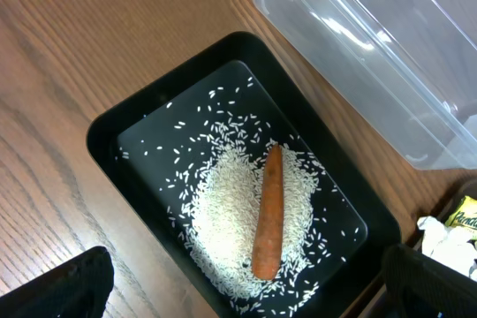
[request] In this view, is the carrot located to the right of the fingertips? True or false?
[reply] true
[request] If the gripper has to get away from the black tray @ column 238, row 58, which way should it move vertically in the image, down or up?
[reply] down
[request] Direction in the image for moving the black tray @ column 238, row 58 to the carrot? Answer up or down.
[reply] down
